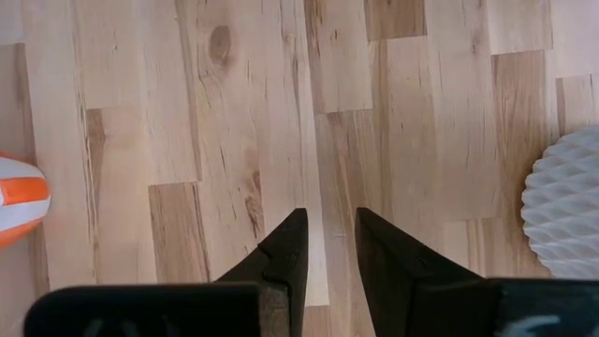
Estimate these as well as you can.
Q: I need the distance from the fingertips to the orange-and-white mug. Tell me briefly.
A: Approximately 18.2cm.
